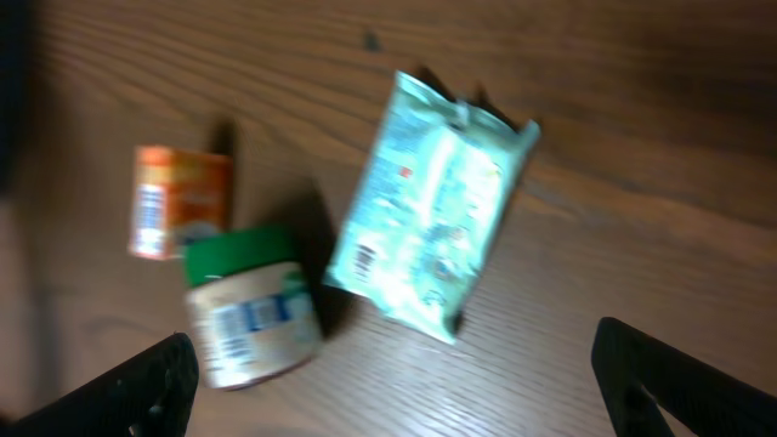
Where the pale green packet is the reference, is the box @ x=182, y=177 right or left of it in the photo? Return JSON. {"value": "left"}
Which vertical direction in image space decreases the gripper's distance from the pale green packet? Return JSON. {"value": "up"}
